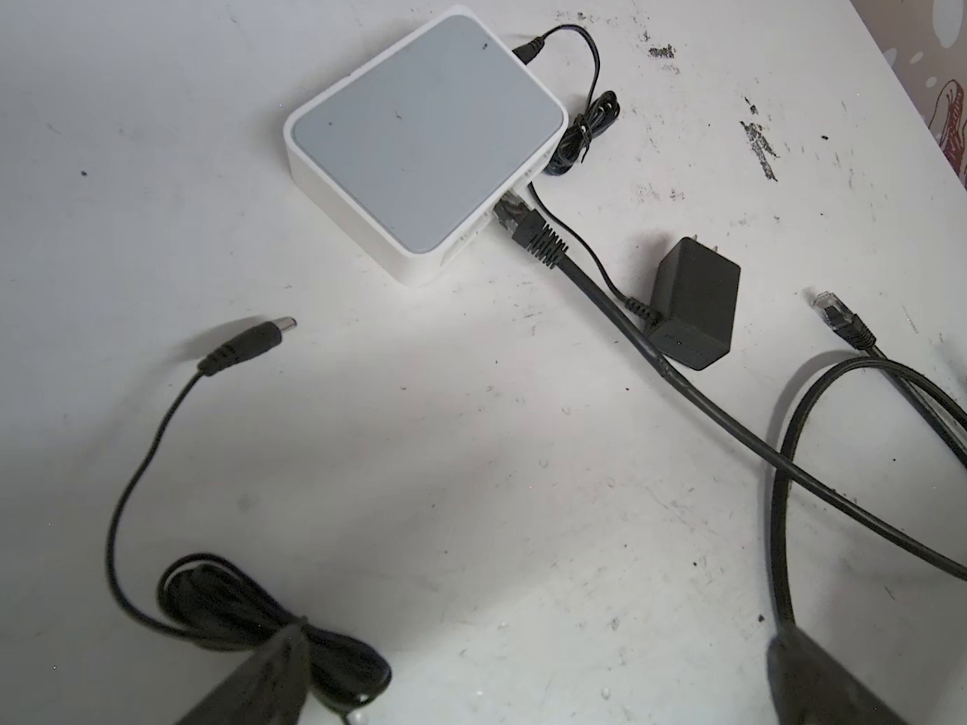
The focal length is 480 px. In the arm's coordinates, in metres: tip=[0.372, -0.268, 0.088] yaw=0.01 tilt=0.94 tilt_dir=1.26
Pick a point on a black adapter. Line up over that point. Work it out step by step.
Black adapter: at (695, 290)
Spot straight below the gripper: (440, 628)
Gap right in the image ≈ 0.102 m
Gap up in the image ≈ 0.130 m
Image right, in the arm's axes = (cos(yaw), sin(yaw)) = (cos(0.01), sin(0.01)) = (1.000, 0.010)
Image up, in the arm's axes = (-sin(yaw), cos(yaw)) = (-0.010, 1.000)
Move = gap right · image right + gap up · image up = 0.102 · (1.000, 0.010) + 0.130 · (-0.010, 1.000) = (0.101, 0.131) m
New position = tip + move = (0.372, -0.268) + (0.101, 0.131) = (0.473, -0.137) m
Length of the move = √(0.101² + 0.131²) = 0.165 m
Lined up before the move (within 0.02 m)? 0.165 ≥ 0.02, so no
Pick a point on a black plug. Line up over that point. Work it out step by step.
Black plug: at (264, 335)
Spot straight below the gripper: (440, 628)
Gap right in the image ≈ -0.066 m
Gap up in the image ≈ 0.083 m
Image right, in the arm's axes = (cos(yaw), sin(yaw)) = (cos(0.01), sin(0.01)) = (1.000, 0.010)
Image up, in the arm's axes = (-sin(yaw), cos(yaw)) = (-0.010, 1.000)
Move = gap right · image right + gap up · image up = -0.066 · (1.000, 0.010) + 0.083 · (-0.010, 1.000) = (-0.067, 0.082) m
New position = tip + move = (0.372, -0.268) + (-0.067, 0.082) = (0.305, -0.186) m
Length of the move = √((-0.067)² + 0.082²) = 0.106 m
Lined up before the move (within 0.02 m)? 0.106 ≥ 0.02, so no
